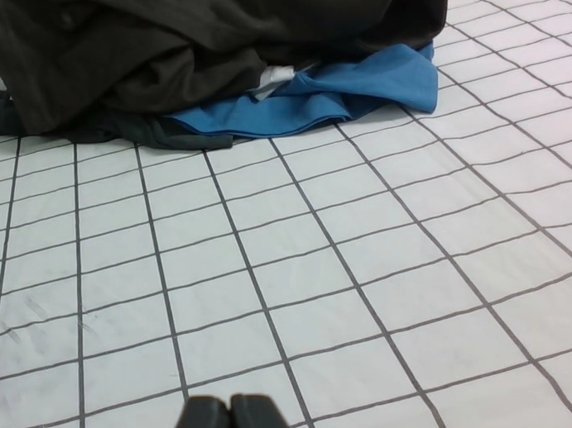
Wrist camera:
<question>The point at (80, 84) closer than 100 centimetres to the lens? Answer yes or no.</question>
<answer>yes</answer>
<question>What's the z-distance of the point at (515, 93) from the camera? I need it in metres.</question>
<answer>0.541 metres</answer>
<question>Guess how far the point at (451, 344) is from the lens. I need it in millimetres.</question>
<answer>333 millimetres</answer>
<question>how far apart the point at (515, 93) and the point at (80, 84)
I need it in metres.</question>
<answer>0.317 metres</answer>
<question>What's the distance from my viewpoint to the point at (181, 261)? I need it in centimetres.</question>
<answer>42.2 centimetres</answer>
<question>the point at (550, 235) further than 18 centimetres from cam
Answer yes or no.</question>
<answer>yes</answer>
